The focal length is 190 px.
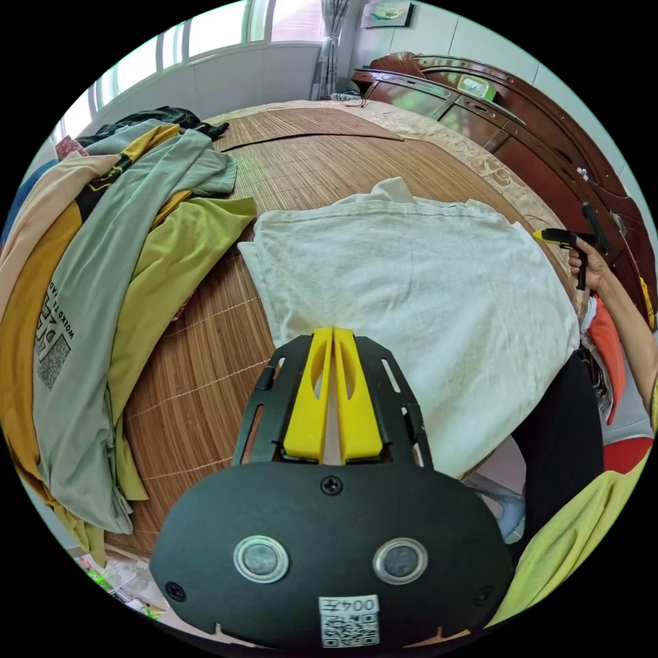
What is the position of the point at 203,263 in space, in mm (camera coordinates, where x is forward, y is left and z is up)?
(232, 186, 103)

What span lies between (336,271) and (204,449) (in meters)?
0.284

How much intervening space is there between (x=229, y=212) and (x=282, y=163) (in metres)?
0.278

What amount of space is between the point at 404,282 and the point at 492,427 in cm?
25.1

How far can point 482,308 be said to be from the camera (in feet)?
0.879

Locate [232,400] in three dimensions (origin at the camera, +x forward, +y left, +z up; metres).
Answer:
(0.202, 0.118, -0.077)

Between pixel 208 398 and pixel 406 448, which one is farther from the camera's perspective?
pixel 208 398

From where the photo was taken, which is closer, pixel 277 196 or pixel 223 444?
pixel 223 444

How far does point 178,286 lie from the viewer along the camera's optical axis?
21.4 cm

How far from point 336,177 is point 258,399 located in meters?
0.506

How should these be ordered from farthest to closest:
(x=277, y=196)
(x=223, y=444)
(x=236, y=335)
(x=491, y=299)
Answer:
(x=277, y=196), (x=491, y=299), (x=236, y=335), (x=223, y=444)

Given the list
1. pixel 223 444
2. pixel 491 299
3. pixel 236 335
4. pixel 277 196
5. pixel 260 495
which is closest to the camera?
pixel 260 495

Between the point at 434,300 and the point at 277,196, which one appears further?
the point at 277,196

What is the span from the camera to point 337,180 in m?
0.368

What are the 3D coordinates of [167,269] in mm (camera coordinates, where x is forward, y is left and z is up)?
(201, 230, 91)

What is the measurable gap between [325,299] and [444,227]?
314 millimetres

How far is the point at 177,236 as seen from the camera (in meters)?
0.205

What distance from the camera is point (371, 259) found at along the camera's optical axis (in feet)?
0.893

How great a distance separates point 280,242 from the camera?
25.9 cm

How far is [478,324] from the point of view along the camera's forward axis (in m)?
0.255

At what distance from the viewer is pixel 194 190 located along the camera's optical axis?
25.7 cm

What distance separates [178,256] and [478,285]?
19.31 inches

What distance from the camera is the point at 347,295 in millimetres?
244
